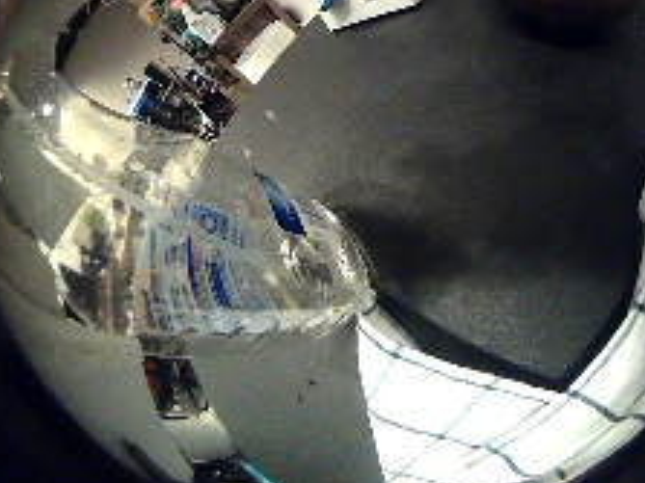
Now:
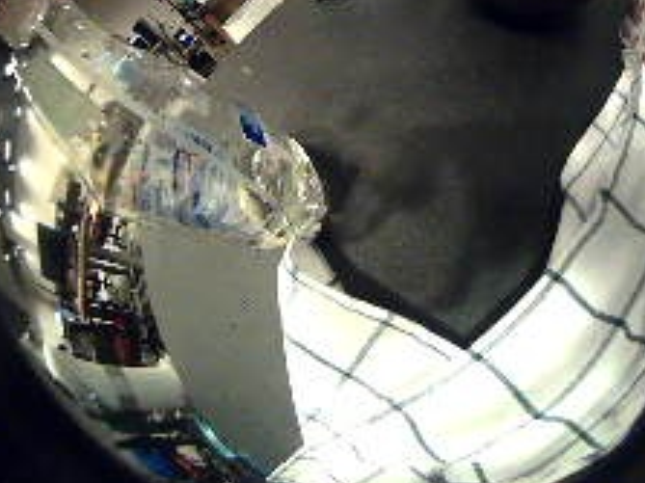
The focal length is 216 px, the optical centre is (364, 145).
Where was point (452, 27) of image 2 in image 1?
[489, 48]
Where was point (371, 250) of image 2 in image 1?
[443, 308]
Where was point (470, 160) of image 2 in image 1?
[539, 197]
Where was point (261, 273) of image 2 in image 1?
[313, 335]
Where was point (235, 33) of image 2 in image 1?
[250, 72]
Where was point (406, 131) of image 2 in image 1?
[465, 171]
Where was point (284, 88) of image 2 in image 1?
[315, 128]
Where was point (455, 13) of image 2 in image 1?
[488, 31]
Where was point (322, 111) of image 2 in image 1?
[363, 153]
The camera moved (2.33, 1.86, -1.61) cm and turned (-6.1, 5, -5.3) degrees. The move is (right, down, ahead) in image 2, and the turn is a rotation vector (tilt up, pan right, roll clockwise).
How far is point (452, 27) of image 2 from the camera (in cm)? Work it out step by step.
Match in image 1: (489, 48)
Lens distortion: too large to triangulate
Depth by eye ≈ 19.2 cm
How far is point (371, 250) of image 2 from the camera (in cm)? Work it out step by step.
Match in image 1: (443, 308)
Lens distortion: too large to triangulate
Depth by eye ≈ 13.2 cm
